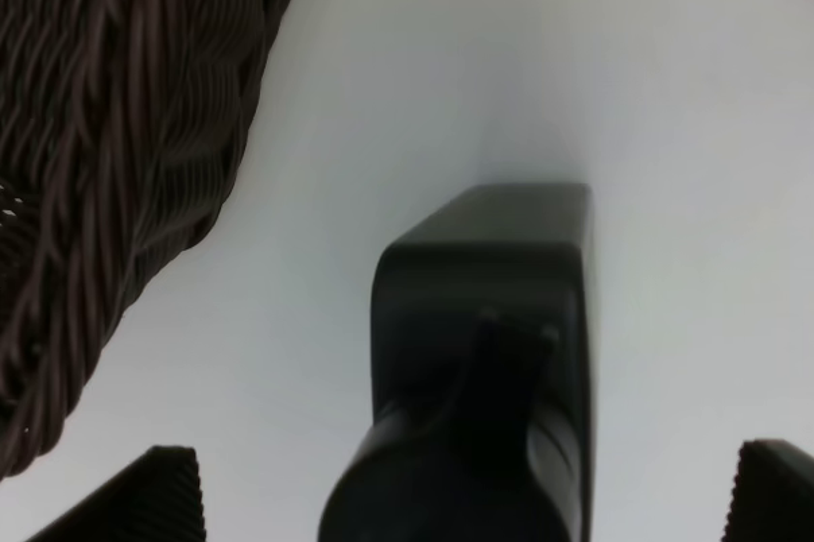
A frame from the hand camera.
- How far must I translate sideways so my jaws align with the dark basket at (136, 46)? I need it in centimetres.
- 4.8 cm to the left, roughly.
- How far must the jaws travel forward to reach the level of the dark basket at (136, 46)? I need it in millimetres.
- 25 mm ahead.
